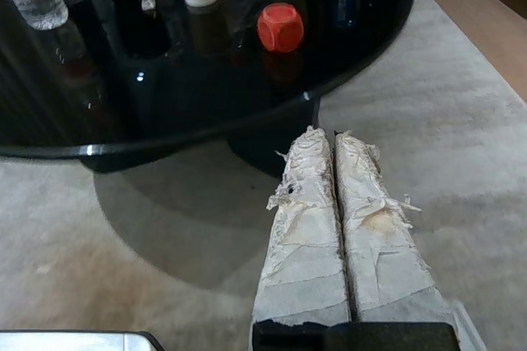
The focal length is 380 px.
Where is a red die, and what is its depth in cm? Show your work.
Pixel: (280, 20)
Opposite edges: (280, 3), (280, 52)
Span in pixels = 52 − 3 = 49 px
Physical span ≈ 6.8 cm
Distance from the camera = focal length × physical span ÷ span in pixels = 380 × 6.8 ÷ 49 = 52.7 cm
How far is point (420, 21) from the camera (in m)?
1.410
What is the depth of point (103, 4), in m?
0.681
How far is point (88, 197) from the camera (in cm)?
93.0
